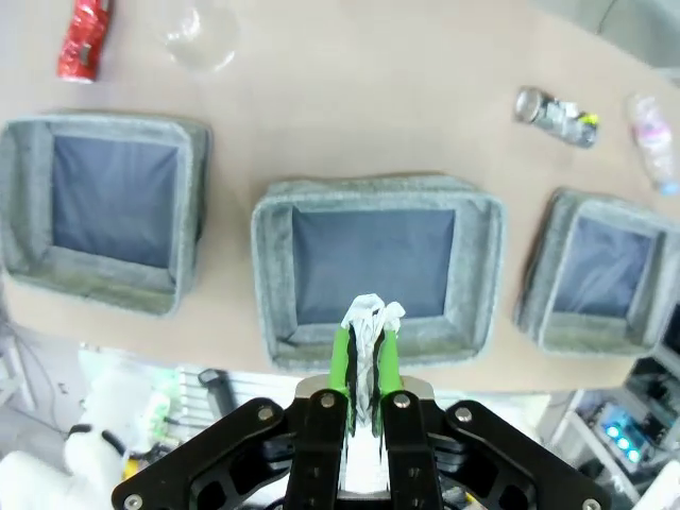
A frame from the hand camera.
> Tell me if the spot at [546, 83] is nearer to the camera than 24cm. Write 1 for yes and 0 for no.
0
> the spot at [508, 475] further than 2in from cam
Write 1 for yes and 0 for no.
1
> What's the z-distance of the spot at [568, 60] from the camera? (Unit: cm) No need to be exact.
It's about 44cm away.
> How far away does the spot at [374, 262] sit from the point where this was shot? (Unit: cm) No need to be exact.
I'd say 51cm.
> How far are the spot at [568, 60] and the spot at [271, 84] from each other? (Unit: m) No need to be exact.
About 0.43m, straight-line.
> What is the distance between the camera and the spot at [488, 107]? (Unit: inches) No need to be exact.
I'd say 20in.
